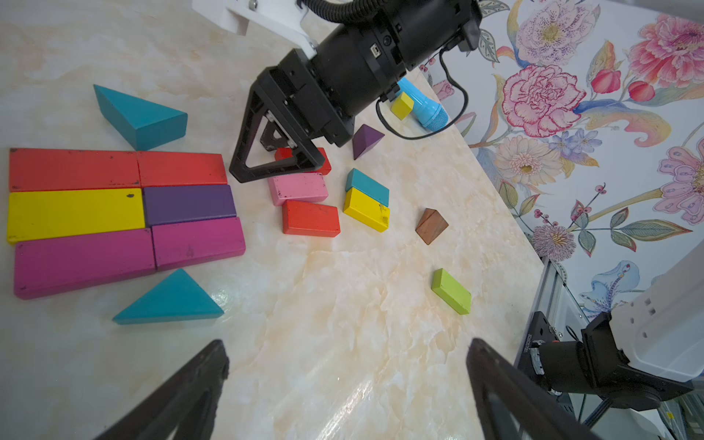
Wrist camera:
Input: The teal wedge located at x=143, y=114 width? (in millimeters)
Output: 35 millimeters
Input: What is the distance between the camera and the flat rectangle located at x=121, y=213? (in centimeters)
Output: 16.9 centimeters
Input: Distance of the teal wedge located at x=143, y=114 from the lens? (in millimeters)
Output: 189 millimeters
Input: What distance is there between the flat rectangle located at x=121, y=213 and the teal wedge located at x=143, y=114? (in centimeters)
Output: 7.4 centimeters
